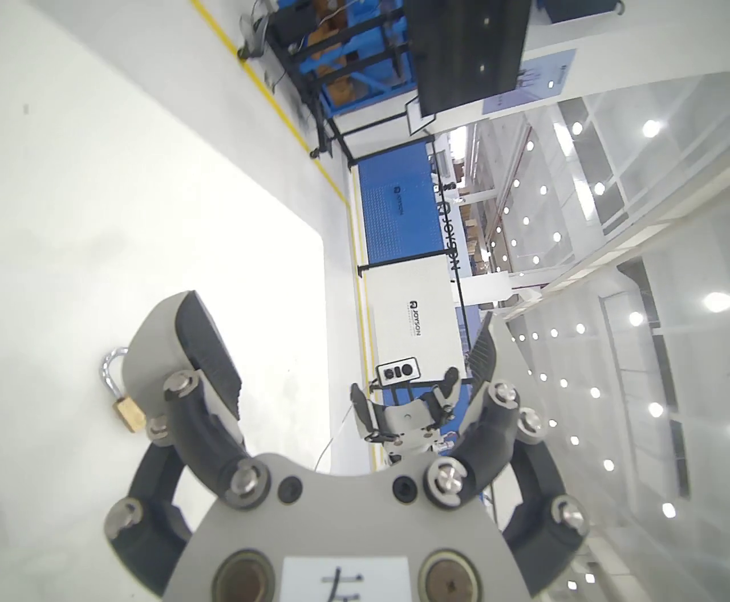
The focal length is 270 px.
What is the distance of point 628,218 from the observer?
5.275m

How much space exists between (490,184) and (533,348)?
488.1 cm

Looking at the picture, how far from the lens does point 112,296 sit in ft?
0.800

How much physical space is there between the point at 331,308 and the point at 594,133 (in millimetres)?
7386

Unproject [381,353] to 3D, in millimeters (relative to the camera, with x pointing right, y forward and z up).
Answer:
(295, 3044, -581)

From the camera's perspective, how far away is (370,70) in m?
2.405

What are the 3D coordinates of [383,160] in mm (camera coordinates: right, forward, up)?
(360, 3391, 1765)

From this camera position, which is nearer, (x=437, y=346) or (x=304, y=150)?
(x=304, y=150)

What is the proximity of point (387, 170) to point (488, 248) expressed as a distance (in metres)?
5.792

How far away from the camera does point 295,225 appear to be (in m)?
0.592

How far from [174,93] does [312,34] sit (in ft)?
5.430

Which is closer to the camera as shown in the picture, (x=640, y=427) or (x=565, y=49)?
(x=565, y=49)

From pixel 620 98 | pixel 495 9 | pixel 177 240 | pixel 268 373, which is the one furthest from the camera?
pixel 620 98

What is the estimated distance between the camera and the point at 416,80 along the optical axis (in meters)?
2.079

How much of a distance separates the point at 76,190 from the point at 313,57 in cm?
278.7

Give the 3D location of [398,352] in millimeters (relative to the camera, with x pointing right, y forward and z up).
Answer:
(472, 2953, -558)

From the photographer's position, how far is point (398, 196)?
3.235m

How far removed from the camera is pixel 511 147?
7038 millimetres

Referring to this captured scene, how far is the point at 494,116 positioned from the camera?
3.002m

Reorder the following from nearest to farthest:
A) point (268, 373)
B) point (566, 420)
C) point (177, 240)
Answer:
point (177, 240) < point (268, 373) < point (566, 420)

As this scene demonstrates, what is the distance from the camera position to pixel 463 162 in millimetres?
7739

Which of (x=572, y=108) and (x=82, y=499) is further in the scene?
(x=572, y=108)

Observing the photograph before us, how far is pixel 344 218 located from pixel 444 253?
46.40 inches
